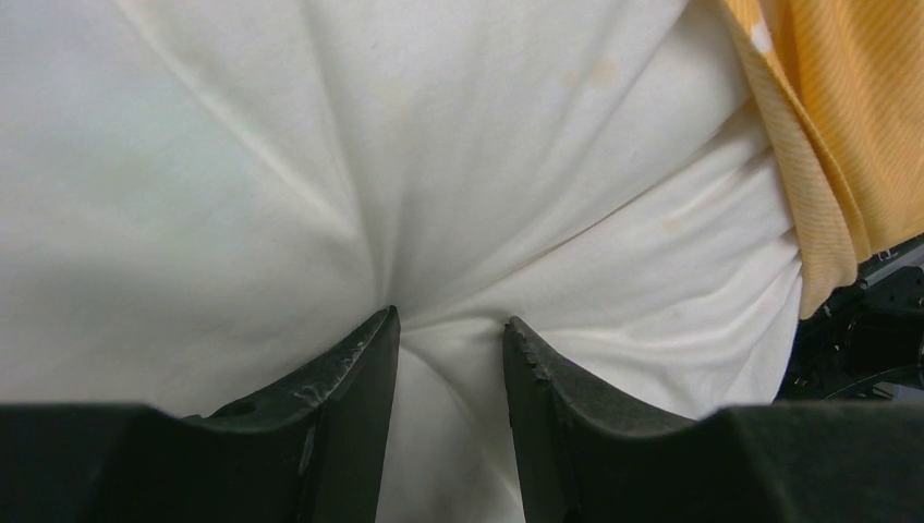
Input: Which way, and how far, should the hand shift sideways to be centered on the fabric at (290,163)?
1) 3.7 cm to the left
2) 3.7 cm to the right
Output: 1
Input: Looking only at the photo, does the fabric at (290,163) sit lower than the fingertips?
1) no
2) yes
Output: 1
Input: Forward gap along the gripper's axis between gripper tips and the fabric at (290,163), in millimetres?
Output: 10 mm.
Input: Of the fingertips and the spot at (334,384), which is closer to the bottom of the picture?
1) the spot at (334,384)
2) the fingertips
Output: 1
